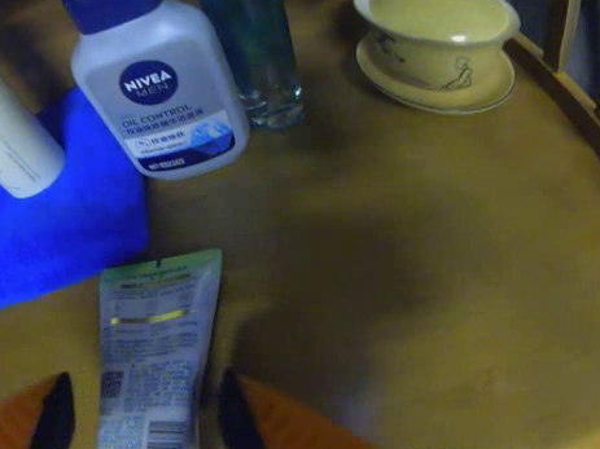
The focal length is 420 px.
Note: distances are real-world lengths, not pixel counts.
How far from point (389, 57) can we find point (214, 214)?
4.94 inches

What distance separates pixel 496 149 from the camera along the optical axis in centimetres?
20.2

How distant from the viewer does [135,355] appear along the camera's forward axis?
0.498ft

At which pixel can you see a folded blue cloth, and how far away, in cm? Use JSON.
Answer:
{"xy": [42, 230], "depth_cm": 18.4}

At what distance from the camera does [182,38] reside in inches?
5.80

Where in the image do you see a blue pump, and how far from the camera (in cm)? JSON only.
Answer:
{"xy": [152, 82], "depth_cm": 15.6}

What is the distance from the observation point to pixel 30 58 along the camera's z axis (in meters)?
0.22

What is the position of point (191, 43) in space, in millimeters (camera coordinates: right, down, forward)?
(-38, -83, 151)

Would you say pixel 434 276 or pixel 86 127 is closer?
pixel 434 276

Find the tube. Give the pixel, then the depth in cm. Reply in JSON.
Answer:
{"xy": [149, 399], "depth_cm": 13.8}

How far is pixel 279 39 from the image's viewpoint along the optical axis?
0.602 feet

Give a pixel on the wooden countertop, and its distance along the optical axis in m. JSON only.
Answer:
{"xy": [456, 276], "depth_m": 0.171}

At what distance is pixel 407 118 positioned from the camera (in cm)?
21.9

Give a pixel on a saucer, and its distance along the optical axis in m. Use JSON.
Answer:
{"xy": [423, 93], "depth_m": 0.198}

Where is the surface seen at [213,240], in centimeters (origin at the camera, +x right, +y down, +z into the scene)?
(-4.0, 0.8, 19.4)

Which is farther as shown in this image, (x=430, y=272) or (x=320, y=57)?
(x=320, y=57)

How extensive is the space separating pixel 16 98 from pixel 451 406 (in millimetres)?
268

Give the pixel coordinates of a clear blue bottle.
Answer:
[242, 16]

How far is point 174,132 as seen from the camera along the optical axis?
0.18 meters

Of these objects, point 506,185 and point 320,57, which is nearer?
point 506,185

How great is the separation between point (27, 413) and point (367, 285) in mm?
136

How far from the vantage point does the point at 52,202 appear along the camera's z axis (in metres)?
0.20

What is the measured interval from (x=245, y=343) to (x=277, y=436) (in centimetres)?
6.5
